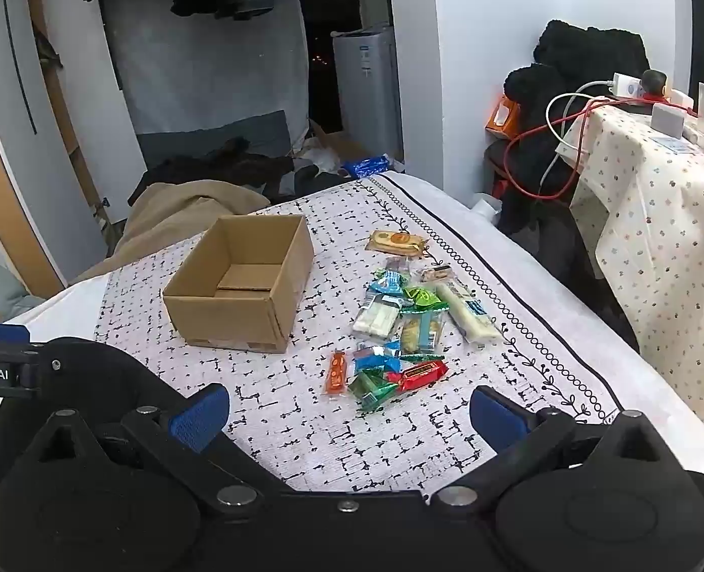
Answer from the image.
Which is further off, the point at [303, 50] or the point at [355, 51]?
the point at [303, 50]

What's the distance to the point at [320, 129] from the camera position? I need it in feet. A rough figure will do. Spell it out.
seven feet

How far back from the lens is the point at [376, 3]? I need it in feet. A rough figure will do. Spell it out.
six feet

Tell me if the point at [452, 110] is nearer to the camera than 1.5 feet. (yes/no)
no

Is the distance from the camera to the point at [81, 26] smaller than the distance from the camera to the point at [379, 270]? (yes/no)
no

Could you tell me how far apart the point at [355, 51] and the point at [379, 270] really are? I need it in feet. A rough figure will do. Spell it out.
five feet

